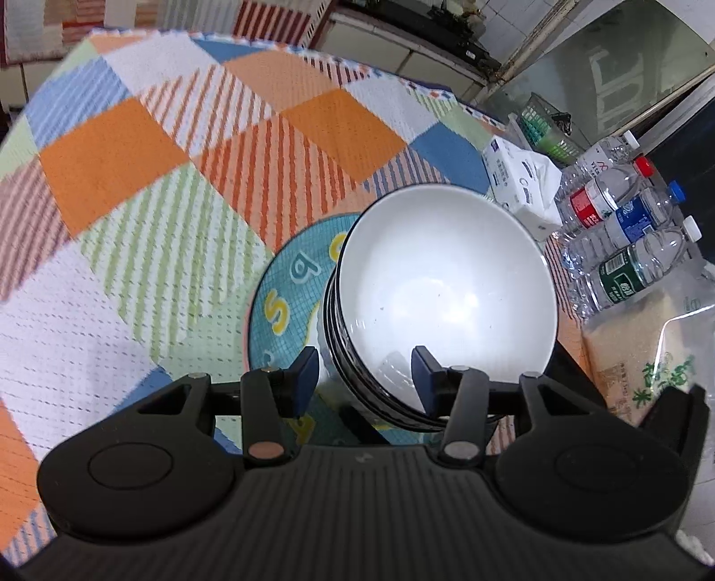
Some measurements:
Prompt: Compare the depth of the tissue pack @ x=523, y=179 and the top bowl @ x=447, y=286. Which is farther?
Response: The more distant is the tissue pack.

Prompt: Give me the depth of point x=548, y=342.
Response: About 15.0 cm from the camera.

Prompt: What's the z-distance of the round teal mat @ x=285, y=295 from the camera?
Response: Its depth is about 20.9 cm.

